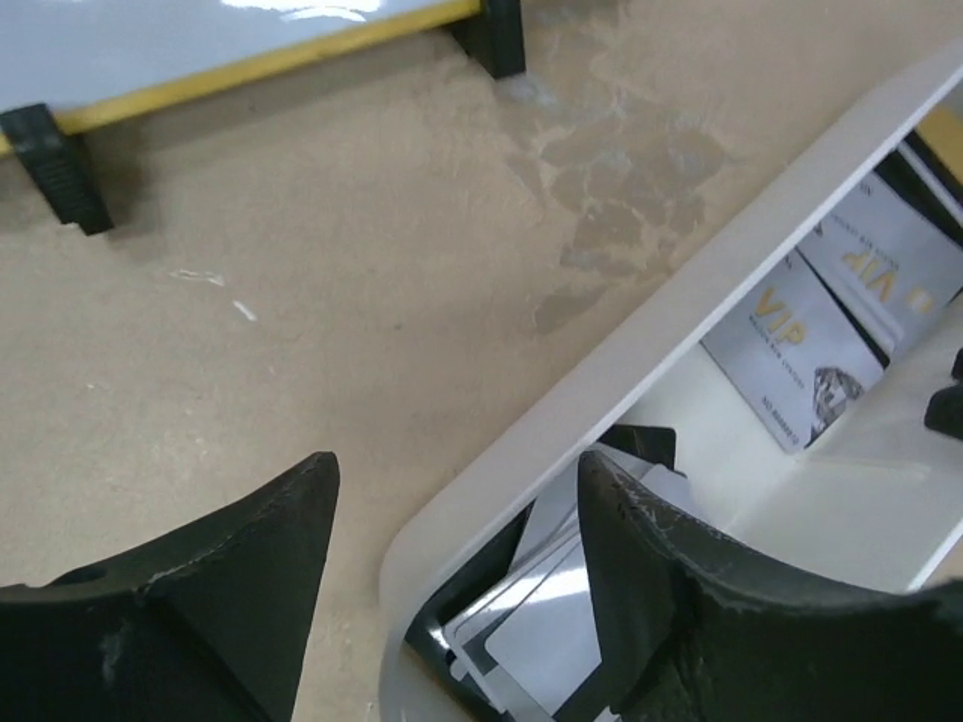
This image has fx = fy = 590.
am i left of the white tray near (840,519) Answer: yes
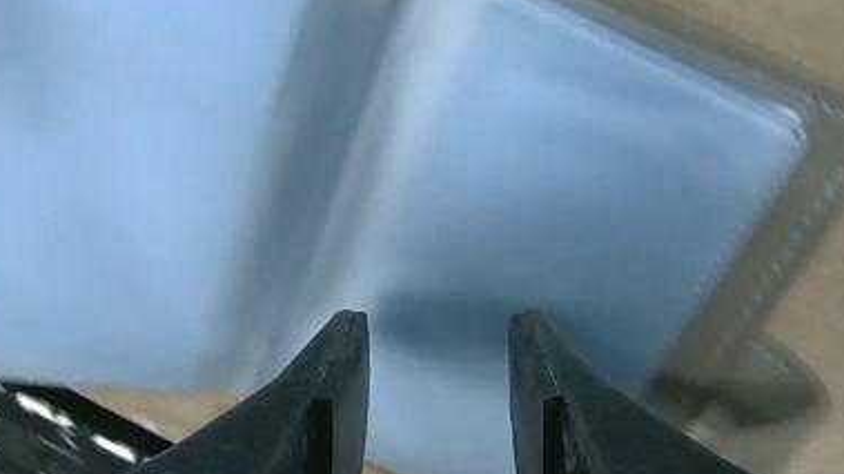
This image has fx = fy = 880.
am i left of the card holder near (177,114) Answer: no
